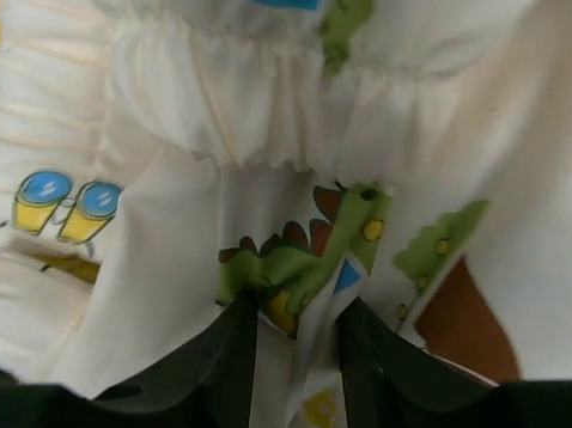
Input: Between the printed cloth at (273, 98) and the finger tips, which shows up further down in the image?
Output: the finger tips
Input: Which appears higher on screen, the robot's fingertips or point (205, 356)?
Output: the robot's fingertips
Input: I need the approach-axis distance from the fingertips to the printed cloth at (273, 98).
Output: 10 millimetres
